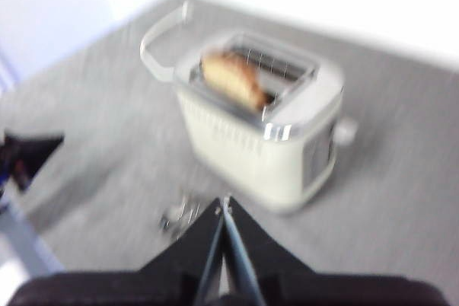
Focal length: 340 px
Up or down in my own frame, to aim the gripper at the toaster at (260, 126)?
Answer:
down
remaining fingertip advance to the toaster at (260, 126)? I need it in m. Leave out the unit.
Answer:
0.306
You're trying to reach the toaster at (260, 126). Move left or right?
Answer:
right
